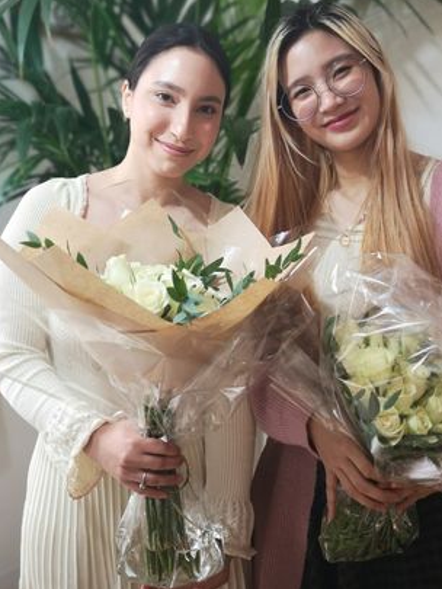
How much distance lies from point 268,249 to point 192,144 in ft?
0.97

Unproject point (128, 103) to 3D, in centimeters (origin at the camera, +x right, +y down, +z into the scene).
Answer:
(-18, -37, 110)

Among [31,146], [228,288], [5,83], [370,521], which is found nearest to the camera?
[228,288]

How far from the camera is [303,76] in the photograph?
1054 mm

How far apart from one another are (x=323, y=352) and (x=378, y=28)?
4.31ft

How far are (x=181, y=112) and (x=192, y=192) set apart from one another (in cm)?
18

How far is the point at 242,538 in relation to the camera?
1.14 m

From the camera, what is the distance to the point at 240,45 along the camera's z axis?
1632 millimetres

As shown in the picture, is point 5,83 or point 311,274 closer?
point 311,274

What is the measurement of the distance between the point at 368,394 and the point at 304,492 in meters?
0.41

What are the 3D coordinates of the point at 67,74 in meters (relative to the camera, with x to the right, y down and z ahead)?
(-0.57, -0.82, 2.13)

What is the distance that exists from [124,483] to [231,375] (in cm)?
24

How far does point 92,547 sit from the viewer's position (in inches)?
42.6

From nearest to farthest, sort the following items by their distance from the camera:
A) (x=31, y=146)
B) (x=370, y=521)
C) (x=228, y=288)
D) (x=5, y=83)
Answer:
1. (x=228, y=288)
2. (x=370, y=521)
3. (x=31, y=146)
4. (x=5, y=83)

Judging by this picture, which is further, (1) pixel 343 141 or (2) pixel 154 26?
(2) pixel 154 26

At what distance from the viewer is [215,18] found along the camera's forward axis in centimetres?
179

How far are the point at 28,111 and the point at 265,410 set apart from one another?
1.13 metres

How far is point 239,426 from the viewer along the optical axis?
43.9 inches

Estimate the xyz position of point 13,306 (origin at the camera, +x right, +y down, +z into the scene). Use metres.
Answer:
(-0.35, 0.02, 0.99)

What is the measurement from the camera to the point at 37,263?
0.71m

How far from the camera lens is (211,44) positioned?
1.04 m

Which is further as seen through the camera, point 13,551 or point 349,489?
point 13,551

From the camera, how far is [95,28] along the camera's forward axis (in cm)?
162
